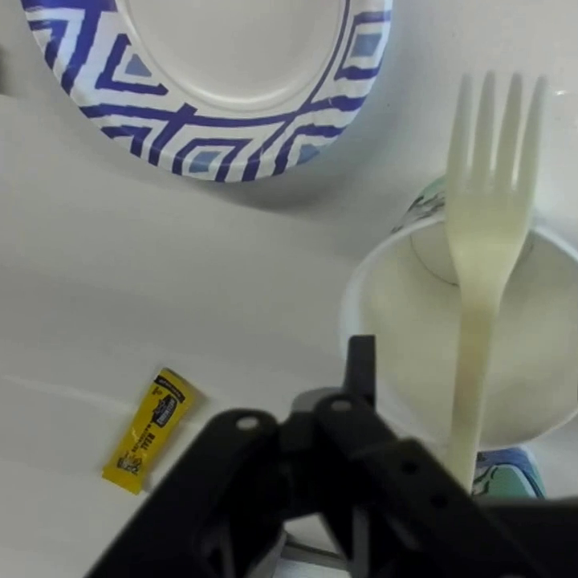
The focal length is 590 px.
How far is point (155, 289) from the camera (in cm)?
33.2
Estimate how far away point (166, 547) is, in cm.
8.4
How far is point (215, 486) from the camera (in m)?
0.096
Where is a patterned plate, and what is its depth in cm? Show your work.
Position in the image: (202, 132)
Opposite edges: (64, 91), (371, 91)
Span in pixels = 371 − 64 = 307 px
True span ≈ 12.9 cm
Distance = focal length × true span / span in pixels = 590 × 12.9 / 307 = 24.8 cm
